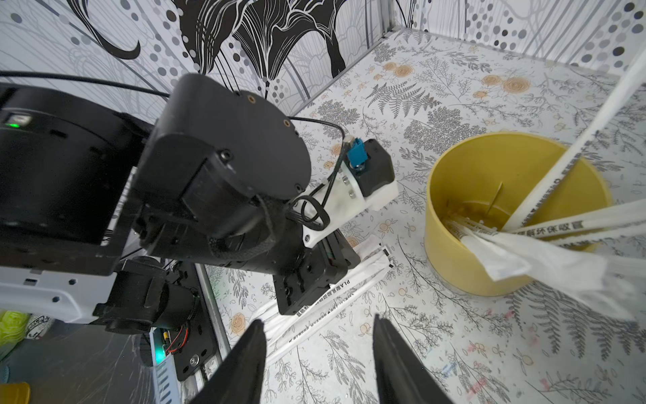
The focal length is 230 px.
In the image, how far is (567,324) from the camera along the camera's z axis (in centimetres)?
24.2

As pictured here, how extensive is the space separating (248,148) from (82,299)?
1.008ft

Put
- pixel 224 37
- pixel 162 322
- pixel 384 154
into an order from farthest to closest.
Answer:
pixel 224 37, pixel 162 322, pixel 384 154

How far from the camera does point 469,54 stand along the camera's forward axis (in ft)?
1.561

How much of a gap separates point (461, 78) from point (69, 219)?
58.1 cm

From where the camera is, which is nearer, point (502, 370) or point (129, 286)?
point (502, 370)

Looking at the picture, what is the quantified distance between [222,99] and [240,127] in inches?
0.53

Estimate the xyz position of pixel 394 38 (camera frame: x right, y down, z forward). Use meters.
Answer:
(0.195, -0.399, 0.592)

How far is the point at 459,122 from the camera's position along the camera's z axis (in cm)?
40.6

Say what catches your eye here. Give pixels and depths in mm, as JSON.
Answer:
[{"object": "cup", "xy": [454, 252], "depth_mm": 186}]

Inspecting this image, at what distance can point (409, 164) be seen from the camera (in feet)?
1.311

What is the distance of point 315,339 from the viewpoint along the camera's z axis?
12.51 inches

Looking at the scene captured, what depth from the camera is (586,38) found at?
37.3 centimetres

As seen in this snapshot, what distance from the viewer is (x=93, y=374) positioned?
0.409 metres

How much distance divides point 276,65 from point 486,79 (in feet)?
1.504

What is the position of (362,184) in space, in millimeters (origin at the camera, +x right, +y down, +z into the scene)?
(33, -12, 173)

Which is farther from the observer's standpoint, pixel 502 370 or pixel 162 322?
pixel 162 322

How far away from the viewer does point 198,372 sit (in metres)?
0.347
